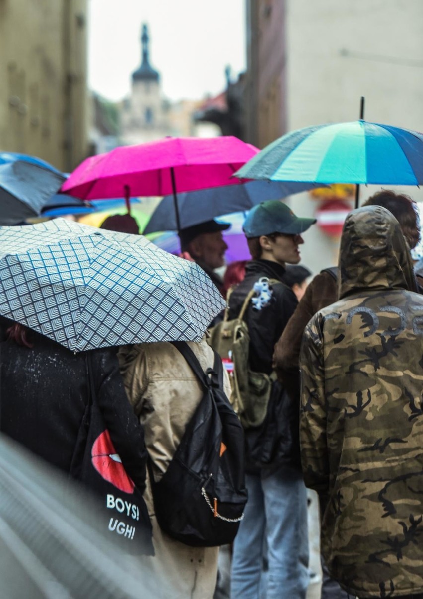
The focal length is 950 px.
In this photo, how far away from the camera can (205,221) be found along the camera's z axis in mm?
6168

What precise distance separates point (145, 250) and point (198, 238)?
2.32 metres

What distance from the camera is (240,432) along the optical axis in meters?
3.54

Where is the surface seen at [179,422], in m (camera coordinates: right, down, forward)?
(-0.11, 0.45, 3.46)

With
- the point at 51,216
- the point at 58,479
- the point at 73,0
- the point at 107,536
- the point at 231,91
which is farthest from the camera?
the point at 231,91

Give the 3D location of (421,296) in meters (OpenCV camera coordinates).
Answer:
(0.78, -0.01, 3.53)

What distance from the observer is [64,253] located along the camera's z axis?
3.42m

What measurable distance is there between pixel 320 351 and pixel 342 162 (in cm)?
102

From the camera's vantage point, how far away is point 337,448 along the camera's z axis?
3.50m

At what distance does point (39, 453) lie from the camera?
328cm

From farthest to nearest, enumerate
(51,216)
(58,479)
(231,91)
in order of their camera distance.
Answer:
(231,91) > (51,216) > (58,479)

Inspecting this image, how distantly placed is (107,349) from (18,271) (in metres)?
0.41

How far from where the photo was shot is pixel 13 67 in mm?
20969

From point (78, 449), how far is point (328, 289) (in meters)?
1.40

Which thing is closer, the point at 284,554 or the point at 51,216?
the point at 284,554

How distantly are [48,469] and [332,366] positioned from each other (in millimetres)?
1128

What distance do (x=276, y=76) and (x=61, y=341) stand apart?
19845 millimetres

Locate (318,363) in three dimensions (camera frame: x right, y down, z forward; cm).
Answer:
(40, 24, 356)

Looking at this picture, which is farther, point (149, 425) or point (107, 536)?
point (149, 425)

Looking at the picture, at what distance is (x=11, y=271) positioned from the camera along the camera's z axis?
10.9ft

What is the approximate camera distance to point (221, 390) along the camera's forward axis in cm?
366

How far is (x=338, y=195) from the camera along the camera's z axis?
19.4 meters

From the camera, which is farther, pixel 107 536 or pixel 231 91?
pixel 231 91
